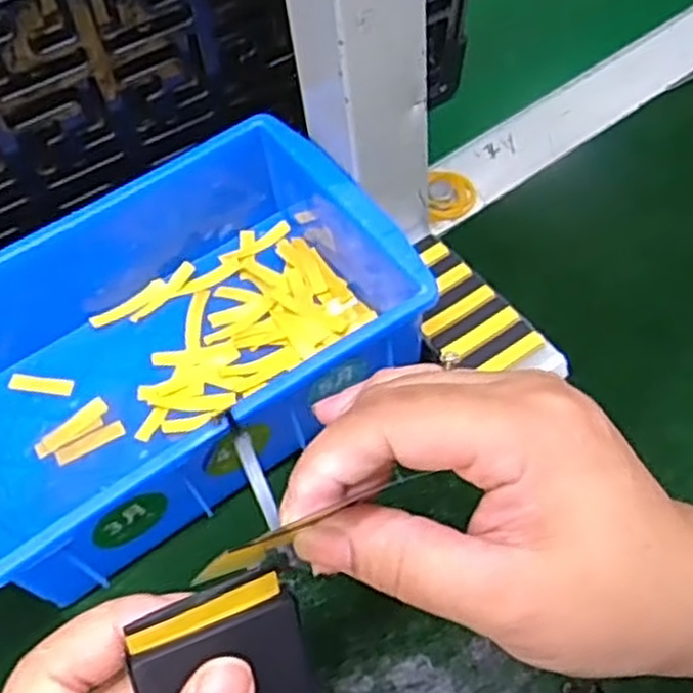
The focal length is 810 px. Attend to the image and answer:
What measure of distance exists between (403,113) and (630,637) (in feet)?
0.757

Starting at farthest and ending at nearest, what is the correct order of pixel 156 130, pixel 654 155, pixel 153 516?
pixel 654 155, pixel 156 130, pixel 153 516

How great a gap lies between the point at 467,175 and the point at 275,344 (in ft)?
0.487

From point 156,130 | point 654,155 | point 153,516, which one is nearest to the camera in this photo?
point 153,516

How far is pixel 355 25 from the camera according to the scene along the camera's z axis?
292 mm

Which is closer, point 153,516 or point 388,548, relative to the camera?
point 388,548

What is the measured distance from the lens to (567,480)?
7.28 inches

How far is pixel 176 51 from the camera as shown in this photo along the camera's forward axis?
0.353 metres

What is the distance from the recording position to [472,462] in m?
0.188

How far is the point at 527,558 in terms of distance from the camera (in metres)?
0.185

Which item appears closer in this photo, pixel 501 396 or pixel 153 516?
pixel 501 396

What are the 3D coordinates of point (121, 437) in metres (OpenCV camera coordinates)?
(-0.097, 0.040, 0.360)

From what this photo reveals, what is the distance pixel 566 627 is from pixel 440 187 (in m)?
0.280

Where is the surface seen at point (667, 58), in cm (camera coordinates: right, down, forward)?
(19.2, -17.2, 46.9)

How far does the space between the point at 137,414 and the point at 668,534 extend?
0.794 ft

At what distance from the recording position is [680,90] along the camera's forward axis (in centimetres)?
45.1

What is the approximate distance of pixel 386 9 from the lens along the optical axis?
297 mm

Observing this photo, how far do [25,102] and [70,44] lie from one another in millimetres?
29

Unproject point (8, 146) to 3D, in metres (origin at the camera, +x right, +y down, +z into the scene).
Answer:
(-0.134, -0.080, 0.338)

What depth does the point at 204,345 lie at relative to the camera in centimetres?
37.9

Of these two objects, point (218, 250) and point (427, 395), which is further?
point (218, 250)

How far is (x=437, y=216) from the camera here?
1.374ft

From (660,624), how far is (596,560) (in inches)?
1.01
